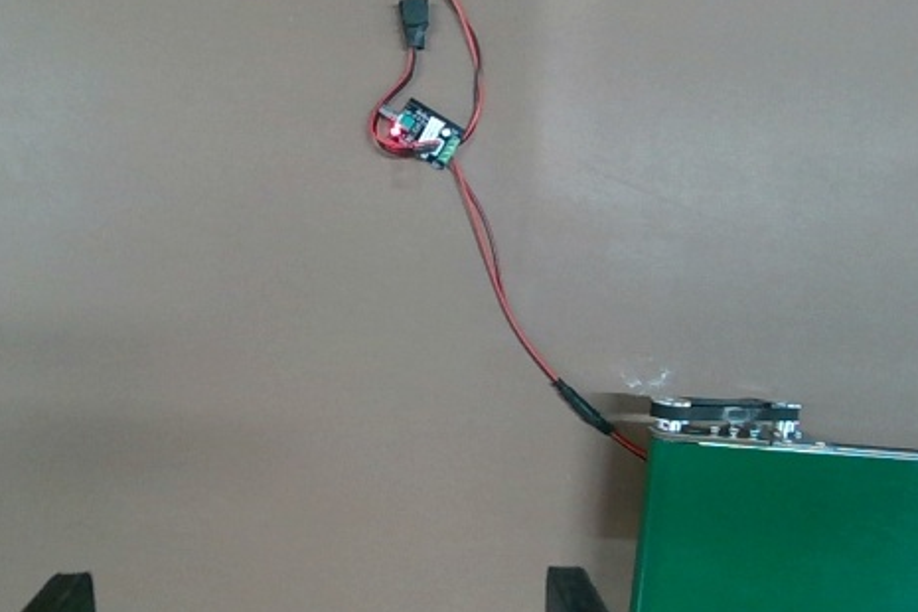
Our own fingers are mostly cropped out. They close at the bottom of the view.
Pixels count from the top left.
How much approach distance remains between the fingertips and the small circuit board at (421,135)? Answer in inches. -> 16.5 inches.
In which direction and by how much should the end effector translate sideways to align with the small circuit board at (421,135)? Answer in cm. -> Right: 4.5 centimeters.
